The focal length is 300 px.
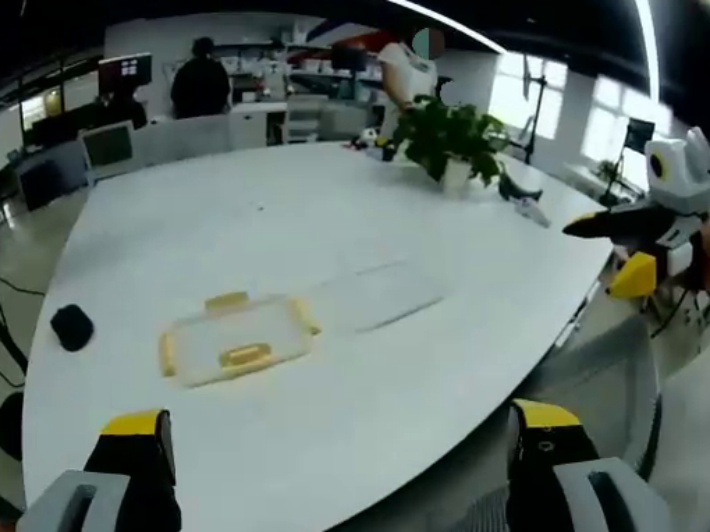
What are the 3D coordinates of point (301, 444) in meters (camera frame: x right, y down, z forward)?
(-0.050, 0.173, 0.246)

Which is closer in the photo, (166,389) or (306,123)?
(166,389)

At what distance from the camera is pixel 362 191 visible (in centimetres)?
79.1

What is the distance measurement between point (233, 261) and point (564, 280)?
69.3cm

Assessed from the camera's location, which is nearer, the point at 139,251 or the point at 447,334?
the point at 447,334

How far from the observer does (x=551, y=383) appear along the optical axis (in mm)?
308

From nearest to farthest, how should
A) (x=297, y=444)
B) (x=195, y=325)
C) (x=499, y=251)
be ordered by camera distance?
(x=297, y=444) < (x=195, y=325) < (x=499, y=251)

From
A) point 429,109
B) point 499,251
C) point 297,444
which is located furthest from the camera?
point 429,109

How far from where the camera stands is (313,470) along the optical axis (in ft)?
0.74

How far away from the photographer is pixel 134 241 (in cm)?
48.4

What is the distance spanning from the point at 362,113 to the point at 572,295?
3.02 meters

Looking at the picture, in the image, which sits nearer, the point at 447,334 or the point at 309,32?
the point at 447,334

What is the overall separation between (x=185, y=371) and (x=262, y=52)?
210.31 inches

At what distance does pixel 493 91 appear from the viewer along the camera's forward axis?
4.67 m

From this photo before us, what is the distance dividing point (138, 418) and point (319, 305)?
1.102 ft

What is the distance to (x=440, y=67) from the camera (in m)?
5.37

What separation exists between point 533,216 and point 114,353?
1072mm

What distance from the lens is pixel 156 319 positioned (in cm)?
34.1

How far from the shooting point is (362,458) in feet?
0.79

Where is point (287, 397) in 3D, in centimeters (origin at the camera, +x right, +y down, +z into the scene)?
(-7.1, 14.0, 28.8)

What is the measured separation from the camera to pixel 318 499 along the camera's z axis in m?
0.20

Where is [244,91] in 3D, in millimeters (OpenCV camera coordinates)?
(-1821, -2968, 4111)

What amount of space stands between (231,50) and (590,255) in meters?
5.23
